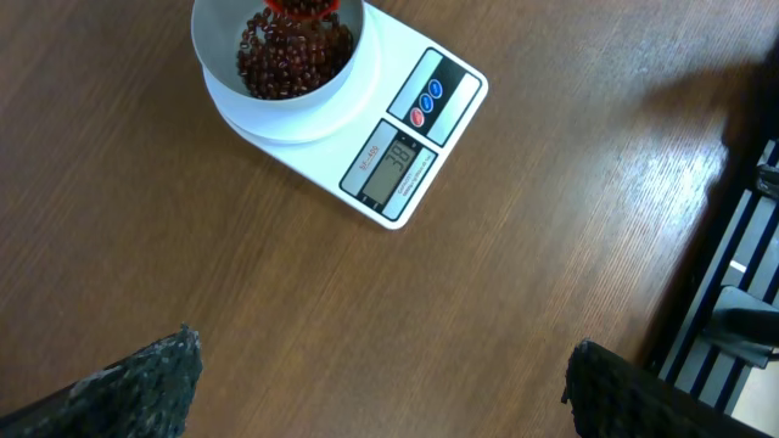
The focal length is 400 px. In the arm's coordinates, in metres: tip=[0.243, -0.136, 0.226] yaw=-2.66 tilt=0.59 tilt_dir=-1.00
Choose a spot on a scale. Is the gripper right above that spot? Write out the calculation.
Scale: pixel (364, 134)
Spot straight below the gripper: (403, 296)
Gap right in the picture ≈ -0.033 m
Gap up in the picture ≈ 0.131 m
Picture right, in the arm's axes = (cos(yaw), sin(yaw)) = (cos(-2.66), sin(-2.66)) = (-0.886, -0.463)
Picture up, in the arm's axes = (-sin(yaw), cos(yaw)) = (0.463, -0.886)
Move = gap right * picture right + gap up * picture up = -0.033 * (-0.886, -0.463) + 0.131 * (0.463, -0.886) = (0.090, -0.101) m
Target = tip + move = (0.243, -0.136) + (0.090, -0.101) = (0.333, -0.237) m
Distance to move = sqrt(0.090^2 + (-0.101)^2) = 0.135 m
Lined up (within 0.02 m)? 0.135 >= 0.02, so no
